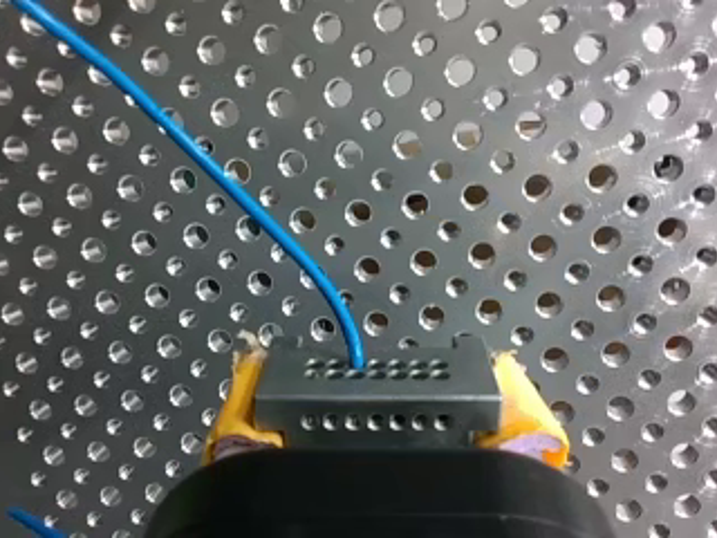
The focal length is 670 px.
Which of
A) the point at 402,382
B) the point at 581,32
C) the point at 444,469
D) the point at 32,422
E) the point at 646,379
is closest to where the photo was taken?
the point at 444,469

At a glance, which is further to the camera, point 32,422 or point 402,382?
point 32,422

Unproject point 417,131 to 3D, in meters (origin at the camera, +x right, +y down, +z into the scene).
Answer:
(0.020, -0.045, 0.223)

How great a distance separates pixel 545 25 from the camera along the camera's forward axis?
8.29 inches

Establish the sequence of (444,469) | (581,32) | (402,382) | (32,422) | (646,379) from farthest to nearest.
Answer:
1. (32,422)
2. (646,379)
3. (581,32)
4. (402,382)
5. (444,469)

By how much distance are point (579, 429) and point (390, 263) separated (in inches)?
3.52

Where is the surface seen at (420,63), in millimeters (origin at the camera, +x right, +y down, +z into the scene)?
(20, -66, 219)

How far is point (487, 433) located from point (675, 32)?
0.510 ft

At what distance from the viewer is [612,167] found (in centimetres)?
21.7

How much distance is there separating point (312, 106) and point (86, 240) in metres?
0.098

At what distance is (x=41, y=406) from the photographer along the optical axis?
0.271 meters

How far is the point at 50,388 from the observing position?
267 mm

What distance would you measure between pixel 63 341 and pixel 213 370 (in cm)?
6.0

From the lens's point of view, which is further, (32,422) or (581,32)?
(32,422)

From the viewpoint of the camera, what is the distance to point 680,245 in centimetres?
21.9

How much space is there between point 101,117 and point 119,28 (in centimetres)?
3.1

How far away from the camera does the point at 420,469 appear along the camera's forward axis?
0.081 m

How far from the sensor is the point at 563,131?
0.217 m

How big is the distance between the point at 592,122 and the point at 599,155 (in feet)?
0.036

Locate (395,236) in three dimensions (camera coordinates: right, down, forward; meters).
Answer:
(0.013, -0.011, 0.237)

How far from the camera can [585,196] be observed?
0.722ft

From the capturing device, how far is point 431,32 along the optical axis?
216mm
